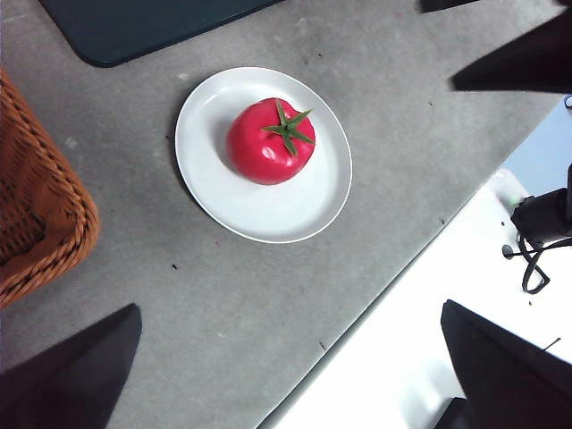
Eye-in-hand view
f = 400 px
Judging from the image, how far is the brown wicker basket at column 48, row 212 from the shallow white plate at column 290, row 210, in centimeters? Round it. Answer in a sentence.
The brown wicker basket at column 48, row 212 and the shallow white plate at column 290, row 210 sit about 21 centimeters from each other.

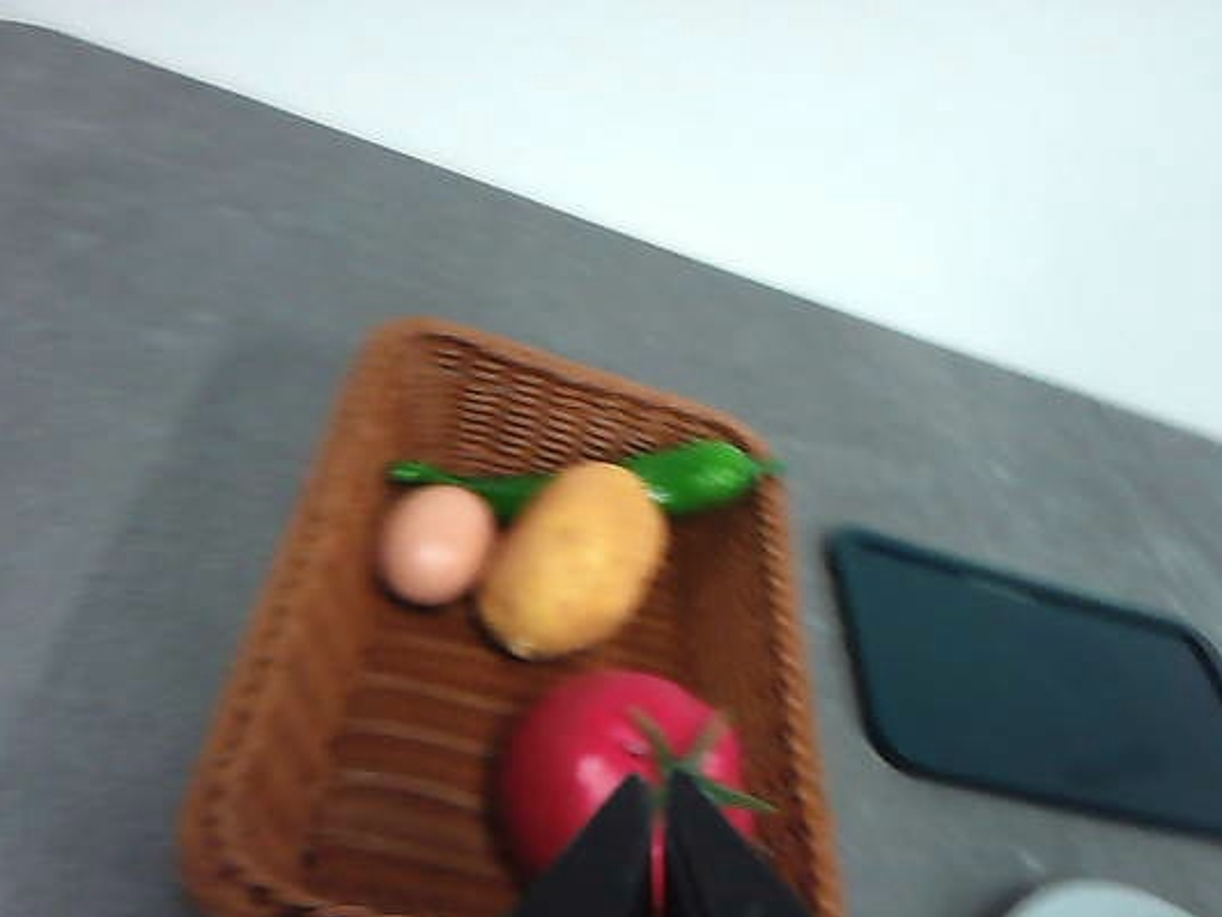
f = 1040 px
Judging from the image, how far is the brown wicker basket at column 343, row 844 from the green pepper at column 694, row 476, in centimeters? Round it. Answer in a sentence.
The brown wicker basket at column 343, row 844 and the green pepper at column 694, row 476 sit about 22 centimeters from each other.

